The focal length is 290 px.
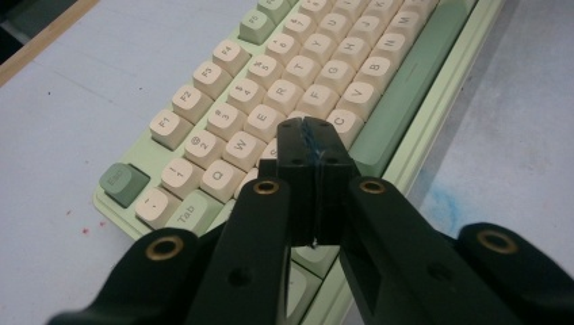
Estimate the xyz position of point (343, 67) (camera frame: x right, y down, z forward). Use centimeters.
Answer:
(3.0, -5.1, 15.7)

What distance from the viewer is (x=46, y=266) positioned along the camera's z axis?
0.18m

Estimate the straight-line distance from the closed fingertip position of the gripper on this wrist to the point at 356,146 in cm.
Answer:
3.9

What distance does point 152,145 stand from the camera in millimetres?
165

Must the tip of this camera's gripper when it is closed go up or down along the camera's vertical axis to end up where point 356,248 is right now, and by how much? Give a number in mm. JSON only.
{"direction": "down", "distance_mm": 27}

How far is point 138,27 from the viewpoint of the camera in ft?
0.95

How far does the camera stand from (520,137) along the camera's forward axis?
14.7 centimetres

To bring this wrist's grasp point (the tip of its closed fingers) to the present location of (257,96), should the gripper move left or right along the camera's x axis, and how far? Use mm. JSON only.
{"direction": "left", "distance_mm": 21}

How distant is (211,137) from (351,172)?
9.1 centimetres

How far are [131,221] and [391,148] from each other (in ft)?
0.43

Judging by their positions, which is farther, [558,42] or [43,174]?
[43,174]

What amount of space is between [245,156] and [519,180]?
5.13 inches

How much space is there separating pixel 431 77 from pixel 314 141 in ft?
0.31

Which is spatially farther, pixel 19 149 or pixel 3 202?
pixel 19 149

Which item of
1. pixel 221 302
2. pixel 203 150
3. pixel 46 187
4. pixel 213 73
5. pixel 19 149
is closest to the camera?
pixel 221 302

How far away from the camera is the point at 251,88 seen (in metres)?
0.16

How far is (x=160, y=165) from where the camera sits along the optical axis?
0.519 feet

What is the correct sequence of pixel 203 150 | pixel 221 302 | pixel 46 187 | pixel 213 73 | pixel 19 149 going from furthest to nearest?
1. pixel 19 149
2. pixel 46 187
3. pixel 213 73
4. pixel 203 150
5. pixel 221 302

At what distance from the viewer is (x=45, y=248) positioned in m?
0.19

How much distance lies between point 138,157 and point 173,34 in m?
0.16

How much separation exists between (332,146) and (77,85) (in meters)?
0.28

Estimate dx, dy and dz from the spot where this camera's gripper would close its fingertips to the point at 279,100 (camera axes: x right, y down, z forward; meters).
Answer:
(-0.009, -0.028, 0.048)

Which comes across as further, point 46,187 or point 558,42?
point 46,187

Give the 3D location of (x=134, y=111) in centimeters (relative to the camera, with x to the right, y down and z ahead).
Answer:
(-12.0, -4.0, 23.0)

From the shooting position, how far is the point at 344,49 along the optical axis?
0.535 ft

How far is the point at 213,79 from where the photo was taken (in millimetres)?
168

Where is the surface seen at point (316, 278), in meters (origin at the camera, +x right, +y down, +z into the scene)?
(0.011, 0.045, 0.115)
